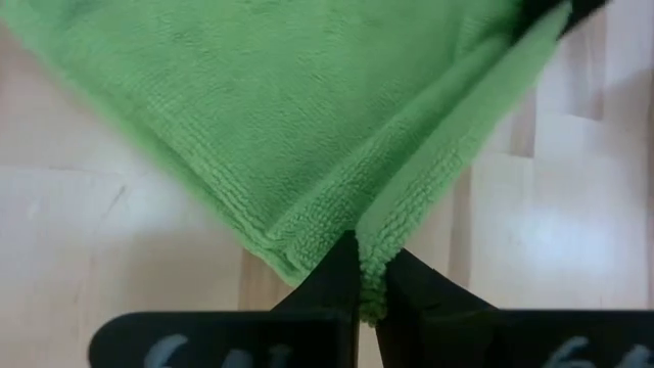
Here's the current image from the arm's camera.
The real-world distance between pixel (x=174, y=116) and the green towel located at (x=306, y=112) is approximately 2 inches.
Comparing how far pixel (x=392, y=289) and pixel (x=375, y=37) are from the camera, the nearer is pixel (x=392, y=289).
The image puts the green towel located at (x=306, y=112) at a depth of 5 inches.
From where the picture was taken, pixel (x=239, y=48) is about 5 inches away.
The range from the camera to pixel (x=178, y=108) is 5 inches.
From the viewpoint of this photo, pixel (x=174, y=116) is 5 inches away.
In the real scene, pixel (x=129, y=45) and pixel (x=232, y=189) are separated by 3 inches, point to point.
